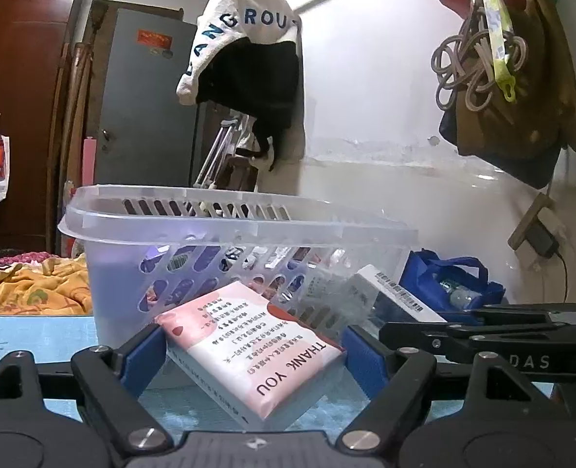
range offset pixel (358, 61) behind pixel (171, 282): 3.1ft
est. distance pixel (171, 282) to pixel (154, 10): 10.0ft
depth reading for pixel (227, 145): 6.3ft
